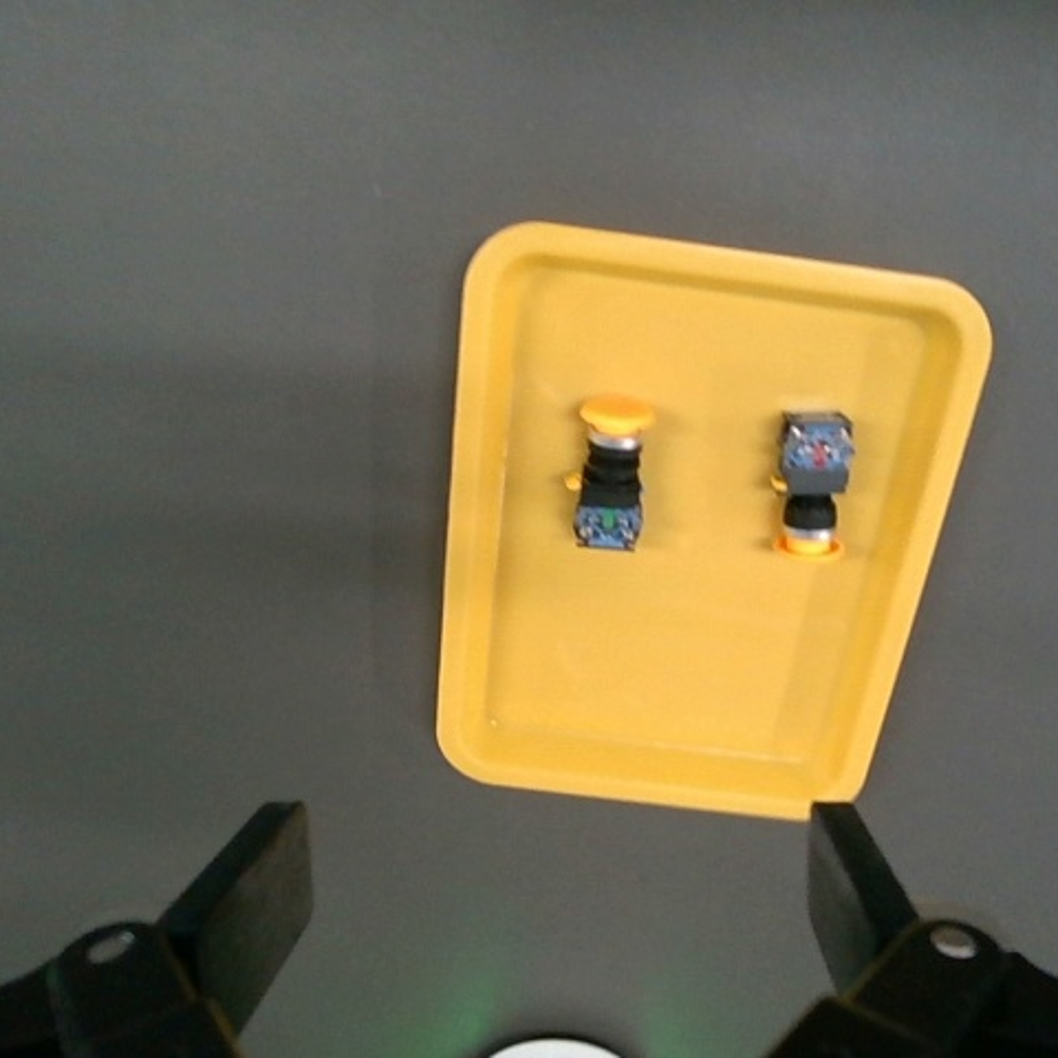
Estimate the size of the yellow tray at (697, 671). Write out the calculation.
Physical size ≈ 26.5 cm
Edges: (451, 494), (929, 557)
Apparent size = √((929 - 451)² + (557 - 494)²) = 482 px
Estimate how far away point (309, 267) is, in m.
0.45
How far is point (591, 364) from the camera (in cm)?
46.1
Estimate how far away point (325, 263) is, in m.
0.45
